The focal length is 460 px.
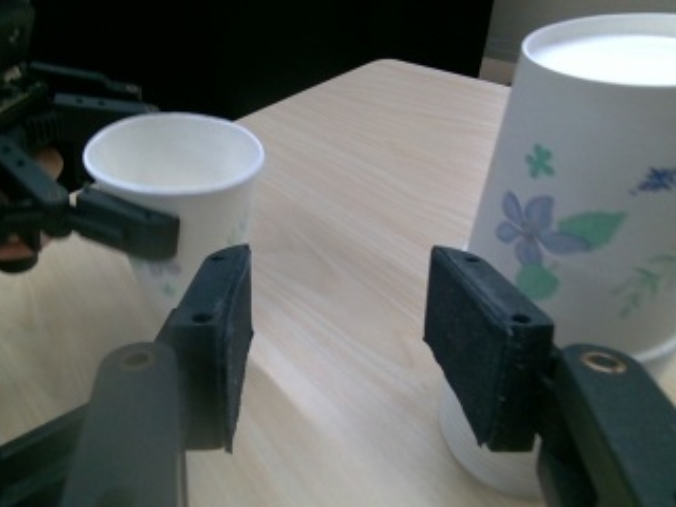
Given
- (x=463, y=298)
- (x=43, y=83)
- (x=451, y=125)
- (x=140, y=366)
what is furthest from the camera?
(x=451, y=125)

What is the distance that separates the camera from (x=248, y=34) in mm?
795

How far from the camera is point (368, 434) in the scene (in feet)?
0.767

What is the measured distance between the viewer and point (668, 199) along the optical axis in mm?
114

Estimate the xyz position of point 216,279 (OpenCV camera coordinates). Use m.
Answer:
(-0.023, 0.005, 0.084)

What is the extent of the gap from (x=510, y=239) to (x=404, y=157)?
0.311 meters

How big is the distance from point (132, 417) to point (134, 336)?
0.267m

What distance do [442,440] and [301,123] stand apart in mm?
381

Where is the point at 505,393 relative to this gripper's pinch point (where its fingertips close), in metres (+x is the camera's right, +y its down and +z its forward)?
(0.027, 0.016, -0.038)

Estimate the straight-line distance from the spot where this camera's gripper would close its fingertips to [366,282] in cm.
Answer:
20.5

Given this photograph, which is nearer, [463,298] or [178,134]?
[463,298]

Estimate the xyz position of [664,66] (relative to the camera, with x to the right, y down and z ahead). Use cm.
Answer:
(7.2, -4.2, 10.8)

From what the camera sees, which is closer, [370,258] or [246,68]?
[370,258]

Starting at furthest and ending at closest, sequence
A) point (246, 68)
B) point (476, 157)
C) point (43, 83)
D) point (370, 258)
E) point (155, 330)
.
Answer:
point (246, 68), point (476, 157), point (370, 258), point (155, 330), point (43, 83)

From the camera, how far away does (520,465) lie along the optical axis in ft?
0.629

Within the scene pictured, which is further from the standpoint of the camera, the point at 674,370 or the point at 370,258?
the point at 370,258

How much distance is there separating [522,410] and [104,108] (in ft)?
0.748

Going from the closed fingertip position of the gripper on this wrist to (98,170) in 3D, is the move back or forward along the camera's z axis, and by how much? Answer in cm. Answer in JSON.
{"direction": "forward", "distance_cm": 7.0}

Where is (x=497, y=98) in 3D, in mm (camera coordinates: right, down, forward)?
(172, -169, 513)

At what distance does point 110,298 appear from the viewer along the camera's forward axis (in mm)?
324

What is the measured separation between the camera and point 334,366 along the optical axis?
0.266 meters

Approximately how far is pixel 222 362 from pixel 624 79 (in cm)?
10.3

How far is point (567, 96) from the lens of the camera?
11.2 cm

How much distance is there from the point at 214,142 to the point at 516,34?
4.112 feet

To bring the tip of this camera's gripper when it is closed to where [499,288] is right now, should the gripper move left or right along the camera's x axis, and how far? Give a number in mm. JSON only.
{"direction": "right", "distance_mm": 29}

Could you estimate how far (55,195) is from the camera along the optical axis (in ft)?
0.540

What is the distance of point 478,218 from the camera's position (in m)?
0.155
